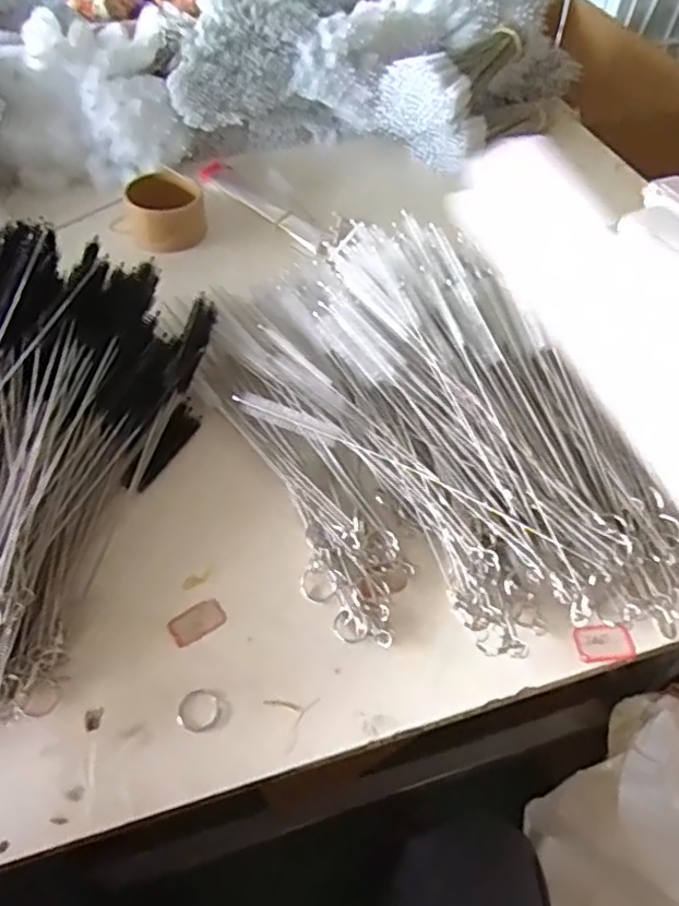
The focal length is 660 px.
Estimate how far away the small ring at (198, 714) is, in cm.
41.1
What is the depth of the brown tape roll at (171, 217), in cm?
72.2
